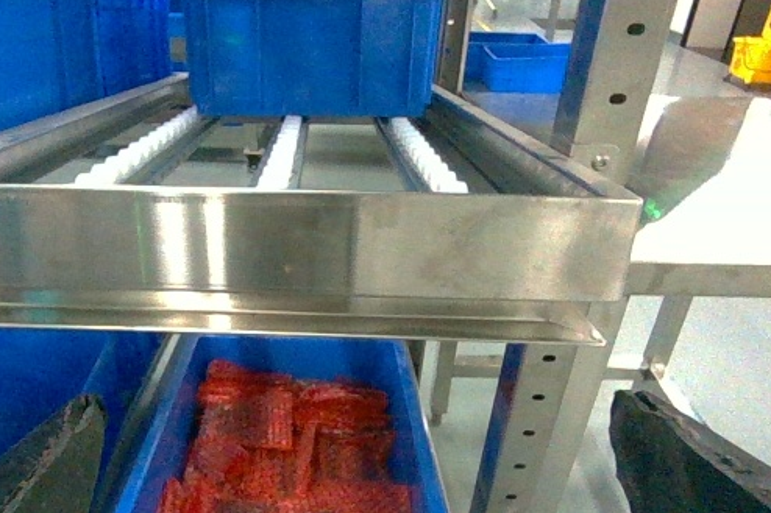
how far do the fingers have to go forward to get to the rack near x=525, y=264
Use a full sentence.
In the pointing direction, the distance still to close between the jaws and the rack near x=525, y=264 is 26.2 cm.
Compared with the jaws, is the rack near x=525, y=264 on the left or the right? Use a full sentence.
In the photo, the rack near x=525, y=264 is found to the right of the gripper.
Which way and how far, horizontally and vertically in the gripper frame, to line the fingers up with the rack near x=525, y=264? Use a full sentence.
The alignment correction needed for the rack near x=525, y=264 in the gripper's frame is 12.5 cm right and 11.6 cm down.
